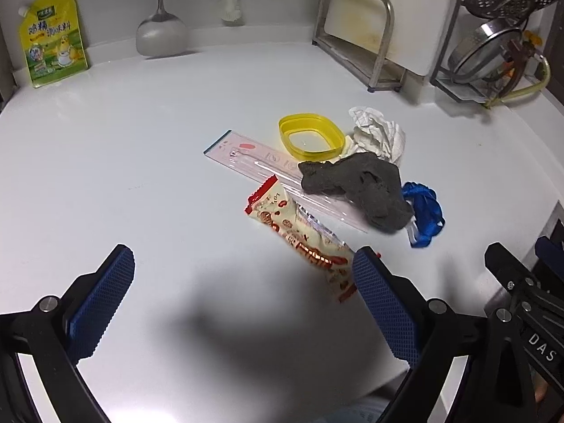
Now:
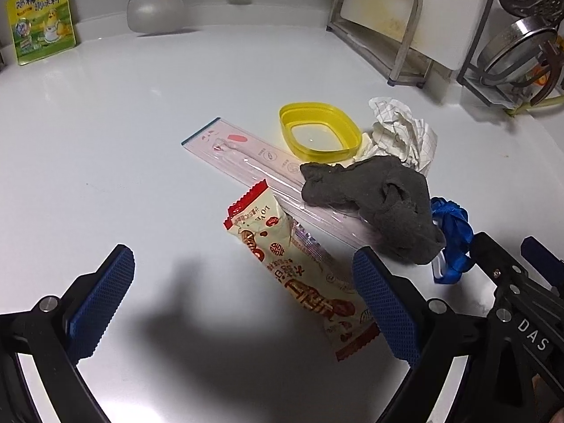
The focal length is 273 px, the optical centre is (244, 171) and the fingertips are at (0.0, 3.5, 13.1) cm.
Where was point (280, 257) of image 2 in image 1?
[290, 228]
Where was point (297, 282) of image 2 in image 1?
[304, 244]
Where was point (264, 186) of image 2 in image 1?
[274, 179]
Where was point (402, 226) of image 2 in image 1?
[376, 200]
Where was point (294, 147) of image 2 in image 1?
[292, 150]
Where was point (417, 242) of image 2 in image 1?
[389, 212]
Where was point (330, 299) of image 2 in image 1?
[328, 256]
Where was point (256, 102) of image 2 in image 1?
[257, 112]
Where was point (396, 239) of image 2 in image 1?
[373, 210]
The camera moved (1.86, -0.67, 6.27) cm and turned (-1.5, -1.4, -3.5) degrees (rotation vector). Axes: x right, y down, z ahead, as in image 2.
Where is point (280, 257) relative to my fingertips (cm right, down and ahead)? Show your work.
Same point in image 1: (290, 228)
Lens distortion: small
Corrected for the turn = (290, 228) rotated by (1.5, 1.4, 3.5) degrees = (293, 224)
Shift in y = 224 − 257 = -33 px
Pixels from centre = 224 − 171 = 53 px
Depth = (focal length × move down − pixels from centre × move ahead) ÷ shift = (273 × (-0.67) − 53 × 6.27) ÷ (-33) = (-182.91 − 332.31) ÷ (-33) = -515.22 ÷ (-33) = 15.6 cm
Right of the camera ≈ 2.1 cm
Down from the camera ≈ 5.1 cm
From the fingertips = (right, down, depth) − fingertips = (2.1, 5.1, 15.6) − (0.0, 3.5, 13.1) = (2.1, 1.6, 2.5) cm
Between the fingers? no
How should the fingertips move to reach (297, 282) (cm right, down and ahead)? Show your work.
Same point in image 1: (304, 244)
Lens distortion: small
Corrected for the turn = (304, 244) rotated by (1.5, 1.4, 3.5) degrees = (306, 240)
Shift in y = 240 − 282 = -42 px
Pixels from centre = 240 − 171 = 69 px
Depth = (focal length × move down − pixels from centre × move ahead) ÷ shift = (273 × (-0.67) − 69 × 6.27) ÷ (-42) = (-182.91 − 432.63) ÷ (-42) = -615.54 ÷ (-42) = 14.7 cm
Right of the camera ≈ 3.1 cm
Down from the camera ≈ 6.4 cm
From the fingertips = (right, down, depth) − fingertips = (3.1, 6.4, 14.7) − (0.0, 3.5, 13.1) = (3.1, 2.9, 1.6) cm
Between the fingers? no
